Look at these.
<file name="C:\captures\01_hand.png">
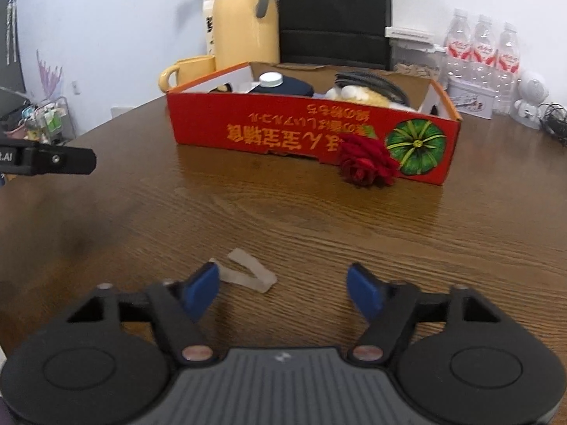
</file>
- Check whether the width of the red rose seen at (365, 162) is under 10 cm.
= Yes.
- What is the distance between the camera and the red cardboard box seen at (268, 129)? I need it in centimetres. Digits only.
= 29.6
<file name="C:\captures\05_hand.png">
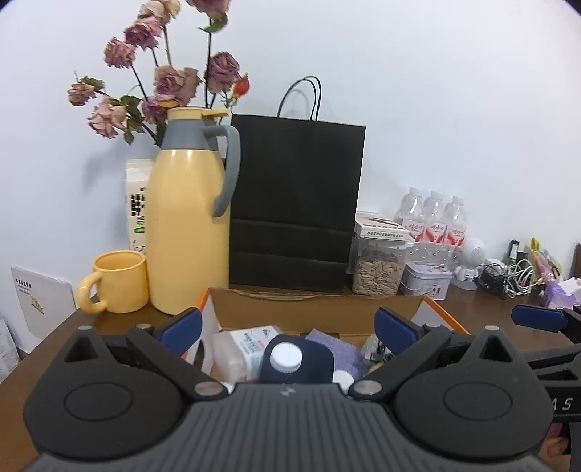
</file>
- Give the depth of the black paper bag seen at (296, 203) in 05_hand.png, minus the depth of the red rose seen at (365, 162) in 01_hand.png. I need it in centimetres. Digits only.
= 26.3
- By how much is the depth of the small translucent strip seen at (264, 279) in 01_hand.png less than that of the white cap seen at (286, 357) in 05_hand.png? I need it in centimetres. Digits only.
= 6.1
